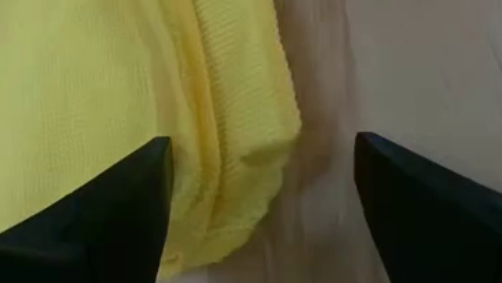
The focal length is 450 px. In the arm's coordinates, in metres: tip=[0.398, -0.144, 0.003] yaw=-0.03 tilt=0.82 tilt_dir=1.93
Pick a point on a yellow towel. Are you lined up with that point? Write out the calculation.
Yellow towel: at (53, 35)
Spot straight below the gripper: (262, 156)
Error right in the image ≈ -0.069 m
Error up in the image ≈ 0.046 m
Image right, in the arm's axes = (cos(yaw), sin(yaw)) = (cos(-0.03), sin(-0.03)) = (1.000, -0.030)
Image up, in the arm's axes = (-sin(yaw), cos(yaw)) = (0.030, 1.000)
Move = error right · image right + error up · image up = -0.069 · (1.000, -0.030) + 0.046 · (0.030, 1.000) = (-0.068, 0.048) m
Target = tip + move = (0.398, -0.144) + (-0.068, 0.048) = (0.330, -0.096) m
Length of the move = √((-0.068)² + 0.048²) = 0.083 m
Lined up (within 0.02 m)? 0.083 ≥ 0.02, so no
